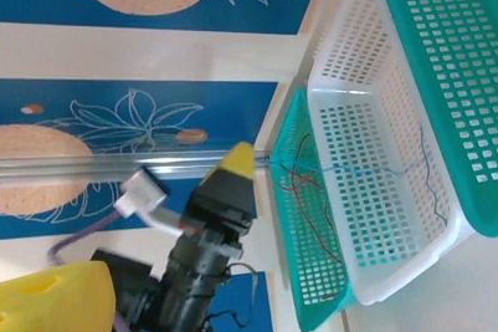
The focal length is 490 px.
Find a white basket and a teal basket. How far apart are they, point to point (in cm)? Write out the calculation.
White basket: at (369, 122), depth: about 74.0 cm
Teal basket: at (319, 281), depth: about 86.3 cm
Gap in the image plane: about 29.3 cm
Depth gap = 86.3 - 74.0 = 12.3 cm
Total distance = sqrt(gap in the image plane^2 + depth gap^2) = sqrt(29.3^2 + 12.3^2) = 31.8 cm
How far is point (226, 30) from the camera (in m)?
0.714
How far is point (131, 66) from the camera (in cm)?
74.4
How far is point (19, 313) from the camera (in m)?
0.070
